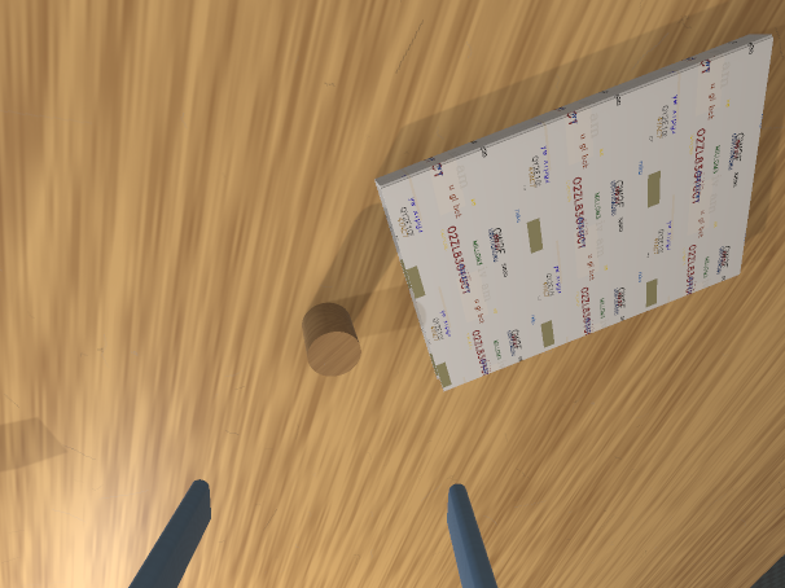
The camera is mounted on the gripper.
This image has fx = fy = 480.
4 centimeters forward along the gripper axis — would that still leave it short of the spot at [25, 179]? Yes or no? Yes.
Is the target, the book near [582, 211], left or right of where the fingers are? Right.
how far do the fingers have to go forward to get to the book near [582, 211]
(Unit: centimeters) 13.8 centimeters.
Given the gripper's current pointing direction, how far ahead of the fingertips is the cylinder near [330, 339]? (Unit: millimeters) 109 millimeters.
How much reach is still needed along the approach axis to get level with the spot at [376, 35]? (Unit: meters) 0.105 meters.
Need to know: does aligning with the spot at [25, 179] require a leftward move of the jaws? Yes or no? Yes.
